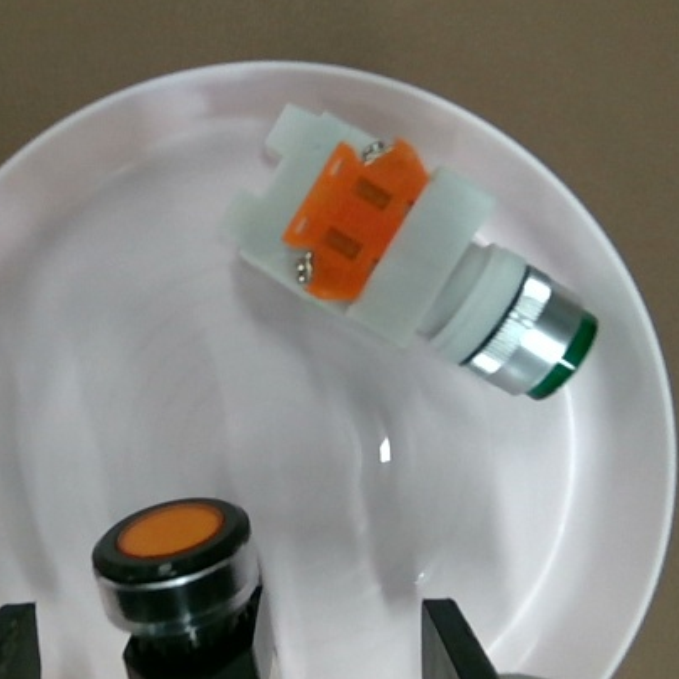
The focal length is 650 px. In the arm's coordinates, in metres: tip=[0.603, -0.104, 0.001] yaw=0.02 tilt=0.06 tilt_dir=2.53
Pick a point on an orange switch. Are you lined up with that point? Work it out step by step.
Orange switch: at (178, 617)
Spot straight below the gripper: (230, 612)
Offset right in the image ≈ -0.006 m
Offset up in the image ≈ 0.015 m
Image right, in the arm's axes = (cos(yaw), sin(yaw)) = (cos(0.02), sin(0.02)) = (1.000, 0.020)
Image up, in the arm's axes = (-sin(yaw), cos(yaw)) = (-0.020, 1.000)
Move = offset right * image right + offset up * image up = -0.006 * (1.000, 0.020) + 0.015 * (-0.020, 1.000) = (-0.006, 0.015) m
New position = tip + move = (0.603, -0.104) + (-0.006, 0.015) = (0.597, -0.089) m
Distance to move = sqrt((-0.006)^2 + 0.015^2) = 0.016 m
Lined up (within 0.02 m)? 0.016 < 0.02, so yes
